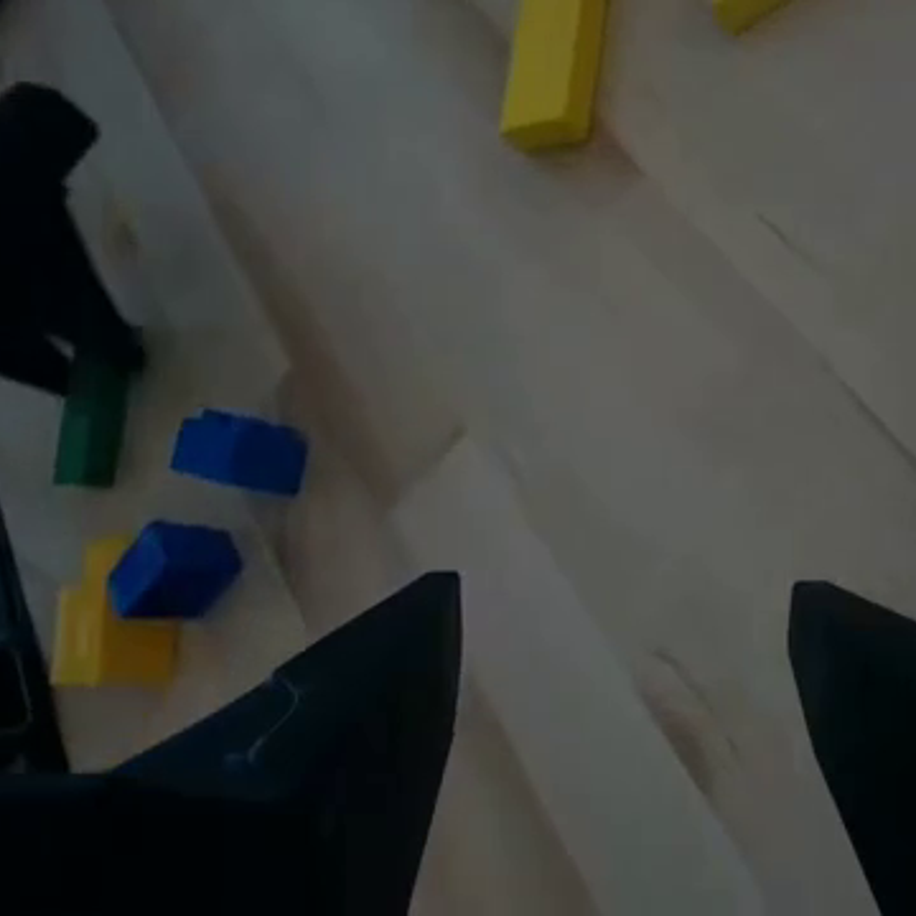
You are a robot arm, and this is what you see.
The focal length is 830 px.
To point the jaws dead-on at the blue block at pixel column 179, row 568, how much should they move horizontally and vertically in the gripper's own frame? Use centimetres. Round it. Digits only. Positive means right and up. (-14, -8)
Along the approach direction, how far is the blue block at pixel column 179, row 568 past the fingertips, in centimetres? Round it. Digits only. 16
